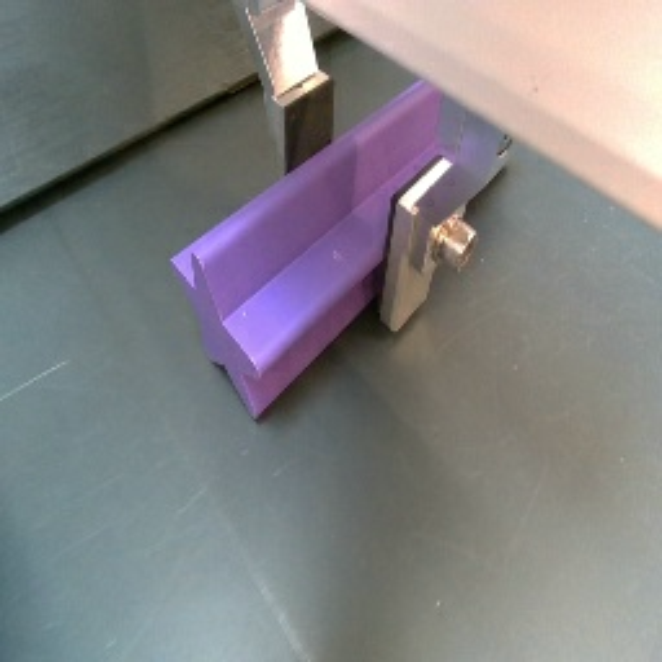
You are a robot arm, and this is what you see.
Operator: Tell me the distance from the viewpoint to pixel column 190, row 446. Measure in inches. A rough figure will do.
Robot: 5
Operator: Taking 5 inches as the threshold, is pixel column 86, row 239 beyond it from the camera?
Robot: yep
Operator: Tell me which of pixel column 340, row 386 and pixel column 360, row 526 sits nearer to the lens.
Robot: pixel column 360, row 526
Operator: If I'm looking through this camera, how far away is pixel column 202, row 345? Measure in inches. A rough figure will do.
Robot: 5
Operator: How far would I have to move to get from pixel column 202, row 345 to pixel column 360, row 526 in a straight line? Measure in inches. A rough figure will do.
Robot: 3
